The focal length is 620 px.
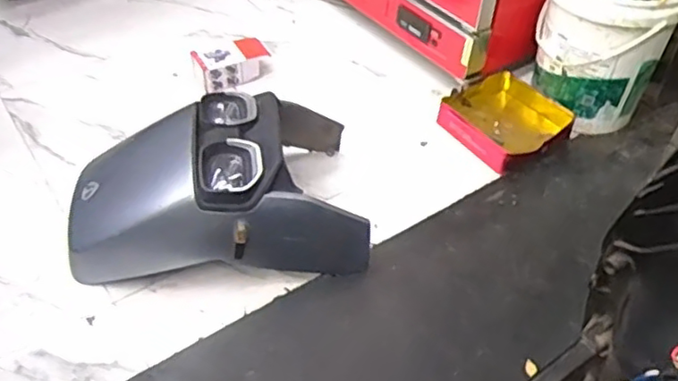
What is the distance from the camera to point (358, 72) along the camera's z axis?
1718 mm

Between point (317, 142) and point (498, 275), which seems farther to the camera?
point (317, 142)

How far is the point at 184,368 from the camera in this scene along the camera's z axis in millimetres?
1054

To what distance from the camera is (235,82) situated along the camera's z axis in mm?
1597

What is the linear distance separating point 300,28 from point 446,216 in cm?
80.0

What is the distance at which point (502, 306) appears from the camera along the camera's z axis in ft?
3.88

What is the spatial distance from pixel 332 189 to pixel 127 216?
448 mm

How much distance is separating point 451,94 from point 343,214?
62.4cm

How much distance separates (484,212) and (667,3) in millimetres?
586

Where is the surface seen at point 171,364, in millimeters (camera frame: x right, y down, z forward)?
(-285, 296, 1060)

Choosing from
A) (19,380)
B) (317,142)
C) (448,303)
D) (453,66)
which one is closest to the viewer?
(19,380)

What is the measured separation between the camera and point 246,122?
47.43 inches

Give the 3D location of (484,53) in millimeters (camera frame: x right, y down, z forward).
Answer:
(361, -341, 1549)

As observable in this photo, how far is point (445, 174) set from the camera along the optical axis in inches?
56.34

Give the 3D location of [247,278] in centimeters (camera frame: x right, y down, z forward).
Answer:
(-17.0, 16.3, 115.5)

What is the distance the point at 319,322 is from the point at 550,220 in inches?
22.15

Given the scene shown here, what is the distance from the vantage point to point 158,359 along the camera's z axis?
1064 millimetres

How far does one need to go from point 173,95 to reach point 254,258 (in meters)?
0.68

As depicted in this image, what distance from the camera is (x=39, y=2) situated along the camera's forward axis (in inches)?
70.83

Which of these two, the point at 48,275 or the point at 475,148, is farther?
the point at 475,148

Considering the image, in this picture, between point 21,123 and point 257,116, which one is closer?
point 257,116

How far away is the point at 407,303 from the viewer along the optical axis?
46.20 inches

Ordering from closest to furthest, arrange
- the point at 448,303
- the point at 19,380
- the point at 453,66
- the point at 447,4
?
the point at 19,380 < the point at 448,303 < the point at 453,66 < the point at 447,4
